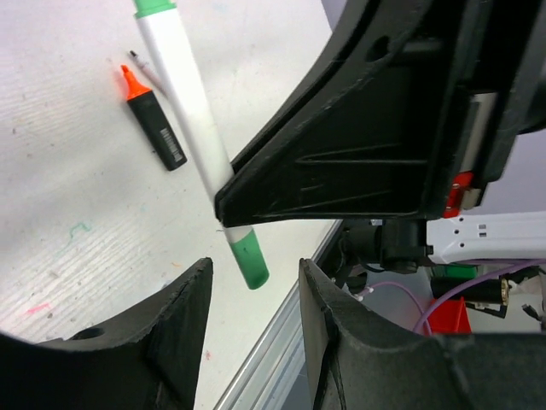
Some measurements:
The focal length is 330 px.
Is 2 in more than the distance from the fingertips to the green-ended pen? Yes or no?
no
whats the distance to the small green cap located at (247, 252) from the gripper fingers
0.3 in
